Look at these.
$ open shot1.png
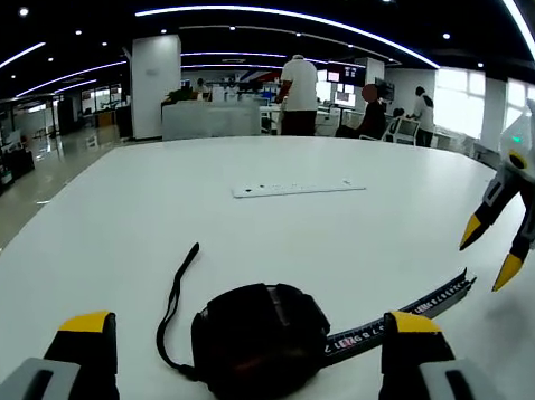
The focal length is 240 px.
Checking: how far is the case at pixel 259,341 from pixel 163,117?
Approximately 102 centimeters.
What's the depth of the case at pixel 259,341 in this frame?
10 centimeters or so.
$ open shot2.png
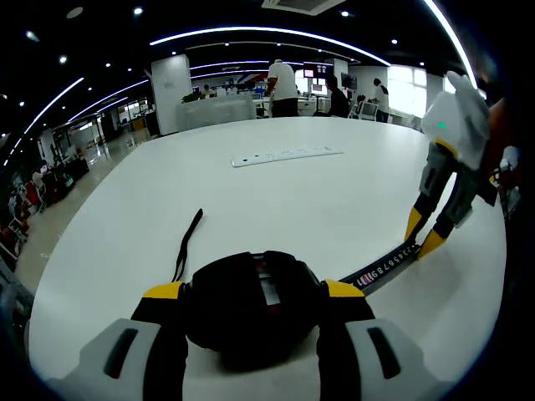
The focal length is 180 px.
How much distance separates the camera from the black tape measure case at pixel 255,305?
The camera is 7 centimeters from the black tape measure case at pixel 255,305.
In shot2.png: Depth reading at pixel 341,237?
The camera is 20 centimeters from pixel 341,237.
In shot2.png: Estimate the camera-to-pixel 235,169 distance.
Depth: 37 centimeters.
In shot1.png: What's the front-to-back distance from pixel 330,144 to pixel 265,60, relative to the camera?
About 438 centimeters further away.
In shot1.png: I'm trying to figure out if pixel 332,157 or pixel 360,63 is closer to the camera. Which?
Pixel 332,157.
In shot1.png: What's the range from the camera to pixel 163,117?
Its depth is about 91 centimeters.
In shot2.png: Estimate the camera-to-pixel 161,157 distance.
Somewhere near 50 centimeters.
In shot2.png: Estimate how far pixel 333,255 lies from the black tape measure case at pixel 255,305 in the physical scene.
It's about 14 centimeters.
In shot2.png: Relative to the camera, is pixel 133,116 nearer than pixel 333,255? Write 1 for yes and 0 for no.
0
